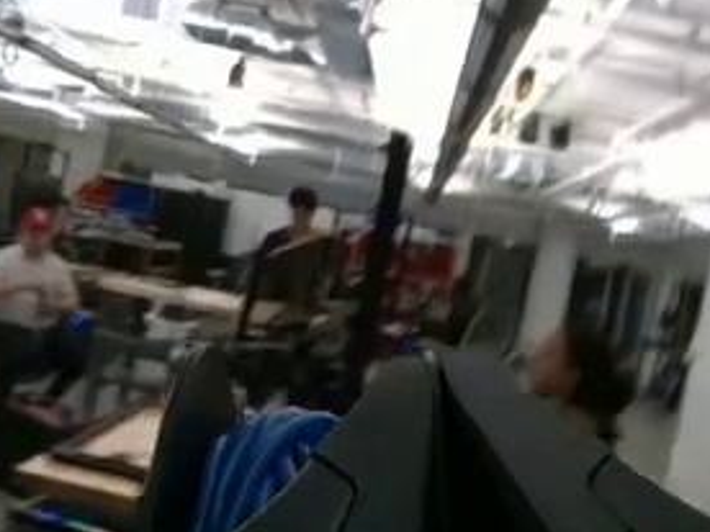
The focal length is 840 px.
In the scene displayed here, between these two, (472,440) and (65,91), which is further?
(65,91)

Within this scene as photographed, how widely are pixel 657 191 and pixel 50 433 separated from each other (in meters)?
3.806

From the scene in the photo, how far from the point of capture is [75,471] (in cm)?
224.7

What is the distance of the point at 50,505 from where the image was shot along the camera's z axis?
219.1cm

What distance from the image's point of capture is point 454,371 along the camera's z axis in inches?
3.87

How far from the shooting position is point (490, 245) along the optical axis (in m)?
5.336

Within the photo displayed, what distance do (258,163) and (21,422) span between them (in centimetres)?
241.1

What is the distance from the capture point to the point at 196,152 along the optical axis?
5.502m

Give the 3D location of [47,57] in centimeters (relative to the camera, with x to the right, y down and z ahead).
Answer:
(-203.6, -138.1, 546.8)

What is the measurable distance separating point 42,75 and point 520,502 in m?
5.958

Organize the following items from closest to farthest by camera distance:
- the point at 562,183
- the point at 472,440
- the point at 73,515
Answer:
1. the point at 472,440
2. the point at 73,515
3. the point at 562,183

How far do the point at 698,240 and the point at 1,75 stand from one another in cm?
465.4

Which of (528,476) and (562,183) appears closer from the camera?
(528,476)

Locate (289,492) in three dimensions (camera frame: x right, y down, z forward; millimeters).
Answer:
(-5, 19, 69)

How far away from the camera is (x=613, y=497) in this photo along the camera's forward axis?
0.067m

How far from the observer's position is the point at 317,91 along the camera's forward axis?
17.684ft

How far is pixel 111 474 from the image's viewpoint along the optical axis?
227.1 cm
